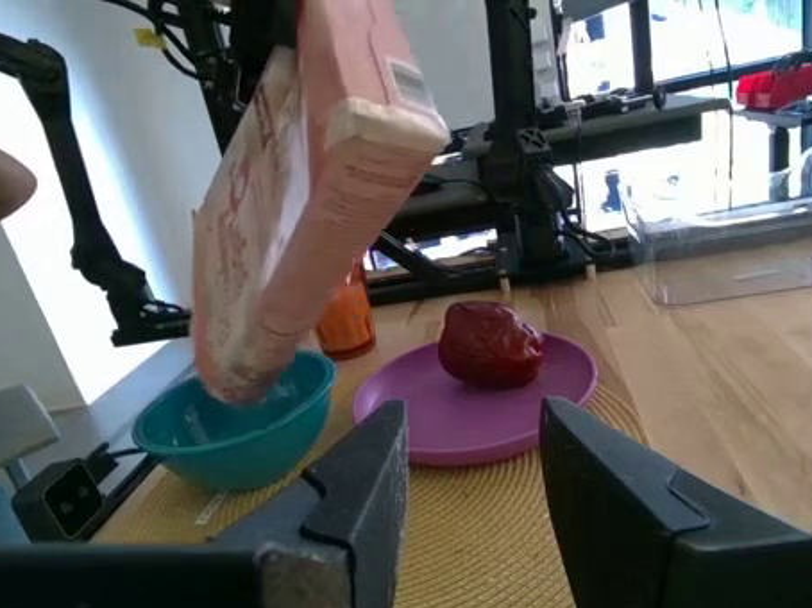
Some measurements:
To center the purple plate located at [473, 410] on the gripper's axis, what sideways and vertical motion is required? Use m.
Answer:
Aligning the claw with the purple plate located at [473, 410] in the gripper's frame takes 0.030 metres right and 0.173 metres down.
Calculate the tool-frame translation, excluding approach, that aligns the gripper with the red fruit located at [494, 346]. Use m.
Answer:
To line the gripper up with the red fruit located at [494, 346] in its own frame, it should move 0.046 metres right and 0.121 metres down.
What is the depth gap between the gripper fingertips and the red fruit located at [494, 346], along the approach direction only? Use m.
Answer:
0.329 metres more.
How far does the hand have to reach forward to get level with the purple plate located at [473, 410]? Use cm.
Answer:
Still 31.9 centimetres.
